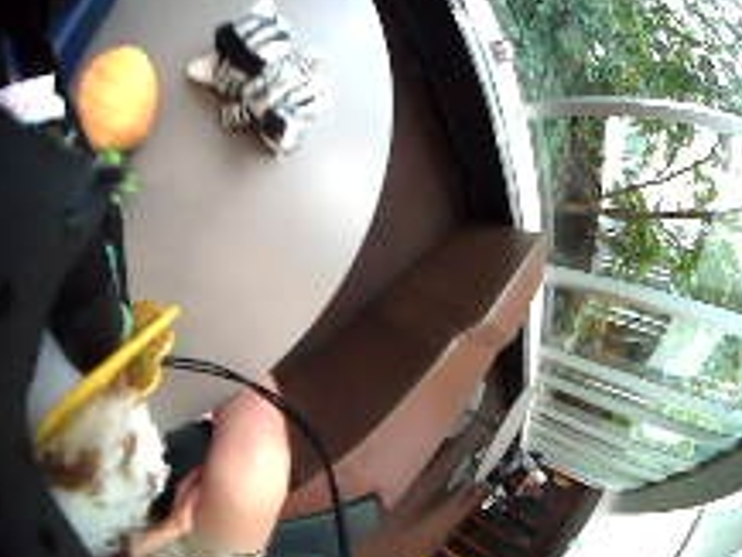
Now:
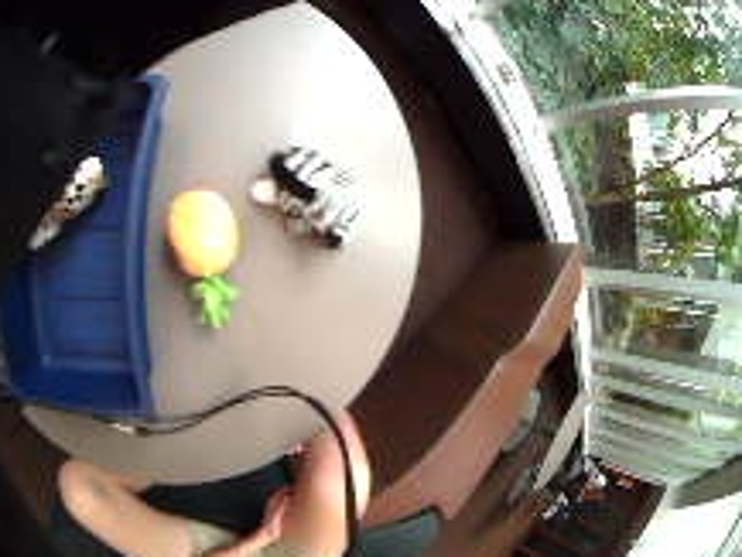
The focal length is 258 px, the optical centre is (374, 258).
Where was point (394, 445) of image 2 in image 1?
[332, 421]
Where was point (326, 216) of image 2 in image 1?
[270, 96]
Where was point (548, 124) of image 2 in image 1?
[531, 112]
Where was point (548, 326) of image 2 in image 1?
[507, 312]
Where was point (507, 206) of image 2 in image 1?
[476, 188]
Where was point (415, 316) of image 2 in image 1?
[364, 284]
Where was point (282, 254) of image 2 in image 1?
[207, 147]
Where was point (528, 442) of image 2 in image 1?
[471, 431]
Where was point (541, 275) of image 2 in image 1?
[504, 257]
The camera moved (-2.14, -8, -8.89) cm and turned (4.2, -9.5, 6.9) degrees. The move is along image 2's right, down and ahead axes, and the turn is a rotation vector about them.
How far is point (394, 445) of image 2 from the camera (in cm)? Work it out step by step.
Same point in image 1: (332, 421)
Lens distortion: too large to triangulate
Depth ≈ 70.9 cm
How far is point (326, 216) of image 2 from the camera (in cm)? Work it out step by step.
Same point in image 1: (270, 96)
Lens distortion: too large to triangulate
Depth ≈ 33.4 cm
